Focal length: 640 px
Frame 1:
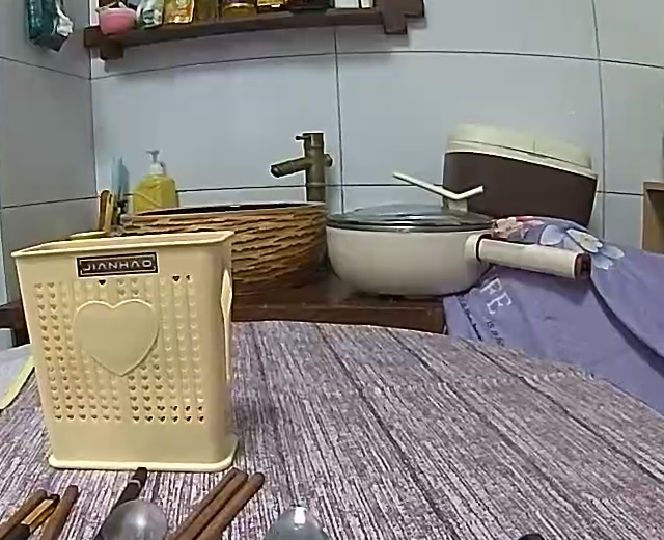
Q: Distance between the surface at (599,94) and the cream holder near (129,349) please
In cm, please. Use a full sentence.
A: Between the surface at (599,94) and the cream holder near (129,349), the distance is 126.7 cm.
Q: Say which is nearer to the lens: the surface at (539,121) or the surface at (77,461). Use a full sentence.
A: Between the surface at (77,461) and the surface at (539,121), the nearer to the camera turns out to be the surface at (77,461).
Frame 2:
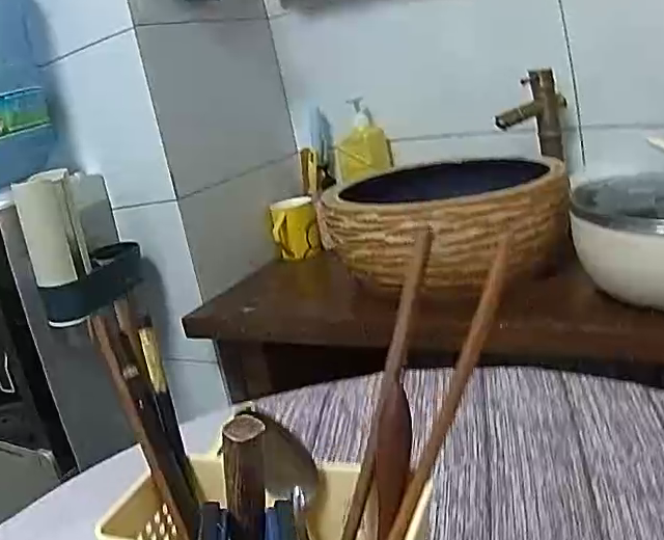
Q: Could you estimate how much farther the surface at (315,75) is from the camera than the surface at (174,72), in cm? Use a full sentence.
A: The offset in depth of the surface at (315,75) relative to the surface at (174,72) is 25.3 cm.
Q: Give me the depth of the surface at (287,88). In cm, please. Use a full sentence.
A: The depth of the surface at (287,88) is 131.6 cm.
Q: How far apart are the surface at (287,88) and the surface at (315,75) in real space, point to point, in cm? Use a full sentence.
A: Measured point to point, the surface at (287,88) and the surface at (315,75) are 7.2 cm apart.
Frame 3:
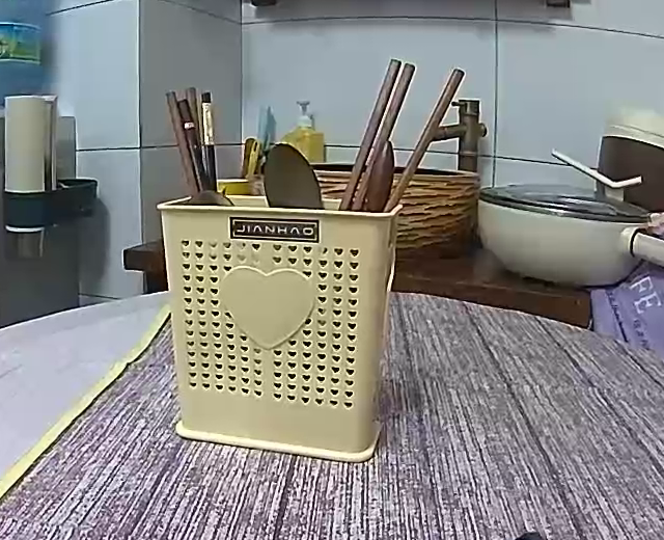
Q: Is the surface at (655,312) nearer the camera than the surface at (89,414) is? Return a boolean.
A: False
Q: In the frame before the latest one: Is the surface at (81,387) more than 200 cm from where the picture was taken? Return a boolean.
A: False
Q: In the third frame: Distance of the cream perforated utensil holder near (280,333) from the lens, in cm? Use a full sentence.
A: The cream perforated utensil holder near (280,333) has a depth from the camera of 37.9 cm.
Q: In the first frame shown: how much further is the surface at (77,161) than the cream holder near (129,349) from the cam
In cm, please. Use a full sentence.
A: The surface at (77,161) sits deeper in the scene than the cream holder near (129,349), by 98.6 cm.
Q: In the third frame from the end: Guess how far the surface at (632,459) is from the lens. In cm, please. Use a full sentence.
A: The surface at (632,459) lies at roughly 40.4 cm from the camera.
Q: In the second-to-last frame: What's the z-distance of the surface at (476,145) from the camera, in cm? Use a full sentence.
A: The surface at (476,145) has a depth from the camera of 118.3 cm.
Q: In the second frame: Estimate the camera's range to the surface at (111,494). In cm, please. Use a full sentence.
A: Relative to the camera, the surface at (111,494) sits at a depth of 54.5 cm.
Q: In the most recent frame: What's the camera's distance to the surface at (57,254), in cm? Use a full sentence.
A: The z-distance from the camera to the surface at (57,254) is 116.3 cm.
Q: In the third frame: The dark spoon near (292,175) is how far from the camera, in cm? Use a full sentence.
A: Along the camera's viewing axis, the dark spoon near (292,175) is 41.7 cm out.
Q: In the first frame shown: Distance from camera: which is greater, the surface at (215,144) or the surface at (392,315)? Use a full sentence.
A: Of the pair the surface at (215,144) and the surface at (392,315), the one farther out is the surface at (215,144).
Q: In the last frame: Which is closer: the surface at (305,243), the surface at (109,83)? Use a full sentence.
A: Of the surface at (109,83) and the surface at (305,243), the one nearer the lens is the surface at (305,243).
